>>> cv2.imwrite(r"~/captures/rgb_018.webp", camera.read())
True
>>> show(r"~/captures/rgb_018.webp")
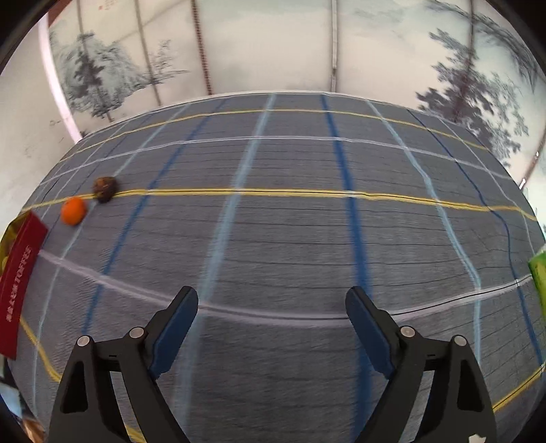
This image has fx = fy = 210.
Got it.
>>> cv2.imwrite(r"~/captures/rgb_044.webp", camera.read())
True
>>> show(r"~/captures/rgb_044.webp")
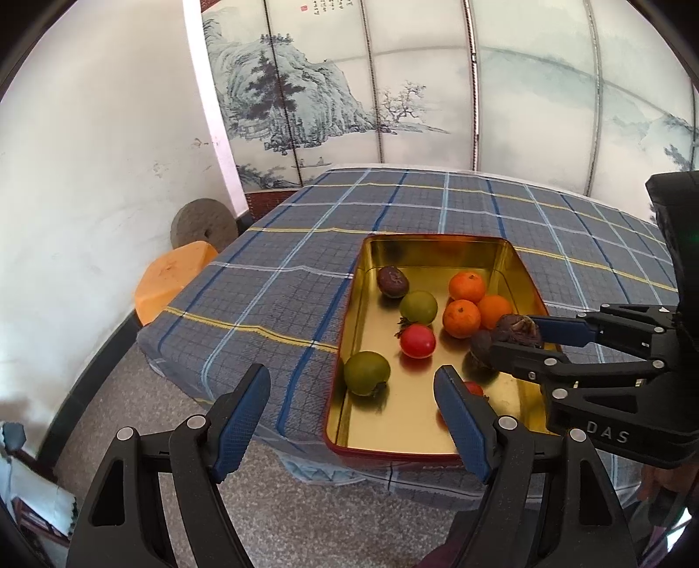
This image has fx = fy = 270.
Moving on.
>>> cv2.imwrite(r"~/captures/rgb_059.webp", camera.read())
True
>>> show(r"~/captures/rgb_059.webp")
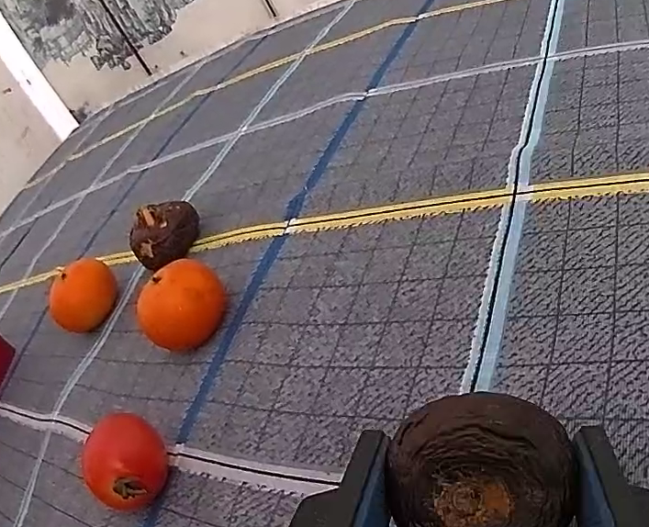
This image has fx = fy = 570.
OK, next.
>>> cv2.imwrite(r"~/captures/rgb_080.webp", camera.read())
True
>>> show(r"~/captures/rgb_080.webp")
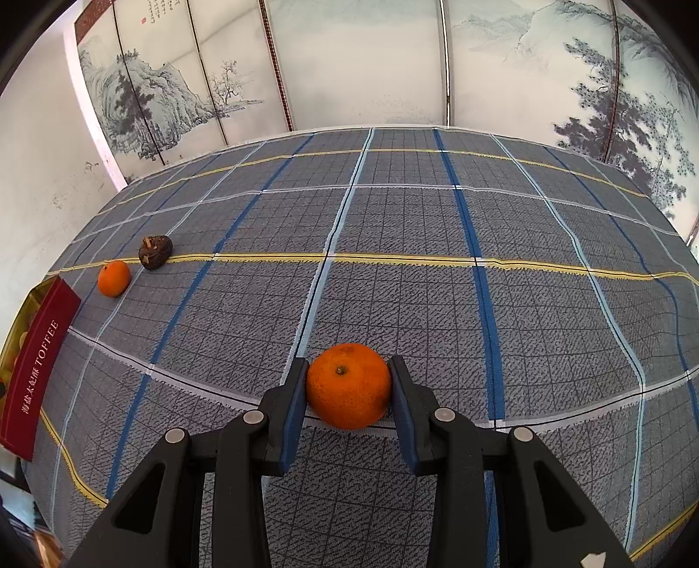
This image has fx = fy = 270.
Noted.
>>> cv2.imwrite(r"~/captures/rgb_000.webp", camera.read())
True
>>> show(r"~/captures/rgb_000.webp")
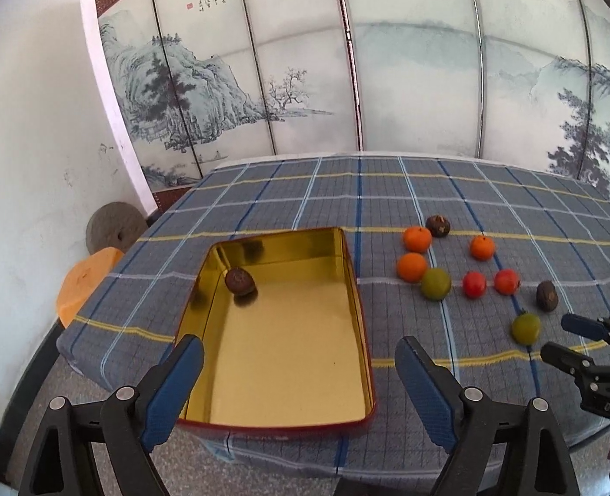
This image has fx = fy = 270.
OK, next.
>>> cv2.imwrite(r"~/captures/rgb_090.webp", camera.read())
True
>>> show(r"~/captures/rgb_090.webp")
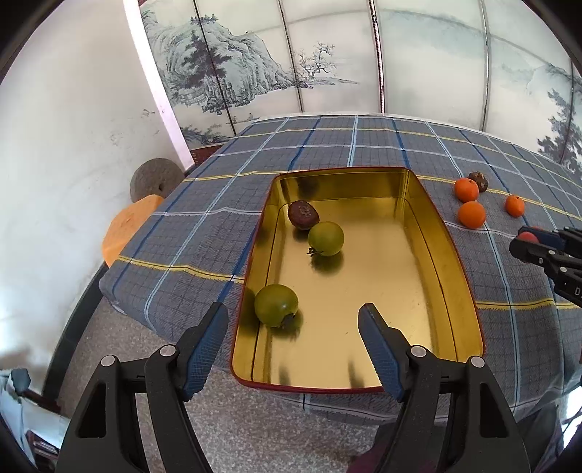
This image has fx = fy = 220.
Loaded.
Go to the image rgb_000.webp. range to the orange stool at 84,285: 67.1cm
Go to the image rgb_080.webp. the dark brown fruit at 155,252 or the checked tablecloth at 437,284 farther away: the dark brown fruit
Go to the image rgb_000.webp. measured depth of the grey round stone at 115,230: 135.3cm
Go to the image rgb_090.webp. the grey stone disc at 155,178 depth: 132.0cm
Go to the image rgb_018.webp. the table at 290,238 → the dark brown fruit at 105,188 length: 23.0cm
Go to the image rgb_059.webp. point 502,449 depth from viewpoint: 9.6cm
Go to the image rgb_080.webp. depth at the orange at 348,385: 9.8cm
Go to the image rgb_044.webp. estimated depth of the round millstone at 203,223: 140.5cm
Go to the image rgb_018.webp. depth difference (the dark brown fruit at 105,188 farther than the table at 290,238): 4.2cm
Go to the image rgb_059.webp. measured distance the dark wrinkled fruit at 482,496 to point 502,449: 1.0cm
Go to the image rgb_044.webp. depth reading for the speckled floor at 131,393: 91.5cm
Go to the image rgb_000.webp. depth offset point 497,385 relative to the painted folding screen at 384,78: -61.8cm
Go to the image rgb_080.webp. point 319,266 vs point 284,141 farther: point 284,141
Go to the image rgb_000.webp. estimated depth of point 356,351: 24.6cm
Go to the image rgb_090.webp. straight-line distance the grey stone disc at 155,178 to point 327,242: 156.9cm
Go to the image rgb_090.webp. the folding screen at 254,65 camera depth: 93.9cm
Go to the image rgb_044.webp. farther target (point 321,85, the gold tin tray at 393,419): point 321,85
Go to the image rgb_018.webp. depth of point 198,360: 10.3cm
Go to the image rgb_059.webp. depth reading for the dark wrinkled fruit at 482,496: 9.4cm
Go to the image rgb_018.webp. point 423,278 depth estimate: 12.2cm
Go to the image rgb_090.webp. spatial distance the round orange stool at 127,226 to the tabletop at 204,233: 64.8cm
